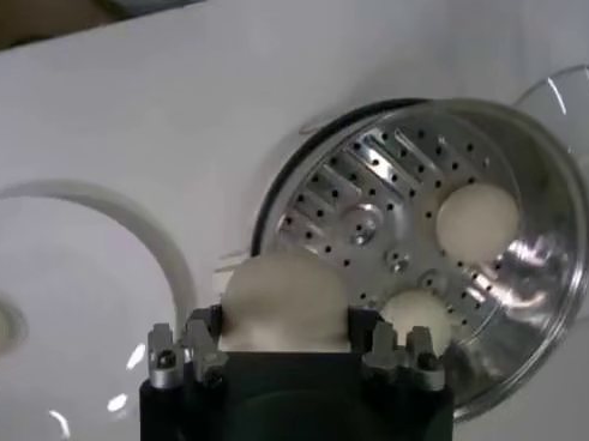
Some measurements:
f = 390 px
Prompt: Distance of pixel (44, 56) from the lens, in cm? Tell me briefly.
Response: Looking through the camera, pixel (44, 56) is about 41 centimeters away.

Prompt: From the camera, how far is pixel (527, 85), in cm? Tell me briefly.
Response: Pixel (527, 85) is at a depth of 57 centimeters.

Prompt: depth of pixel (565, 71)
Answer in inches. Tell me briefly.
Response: In this image, the depth of pixel (565, 71) is roughly 23 inches.

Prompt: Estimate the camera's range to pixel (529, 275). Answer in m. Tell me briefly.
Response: In this image, the depth of pixel (529, 275) is roughly 0.42 meters.

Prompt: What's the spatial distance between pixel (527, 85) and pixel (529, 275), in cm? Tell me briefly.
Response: In the real scene, pixel (527, 85) and pixel (529, 275) are separated by 30 centimeters, point to point.

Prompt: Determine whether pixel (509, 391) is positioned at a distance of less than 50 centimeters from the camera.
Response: yep

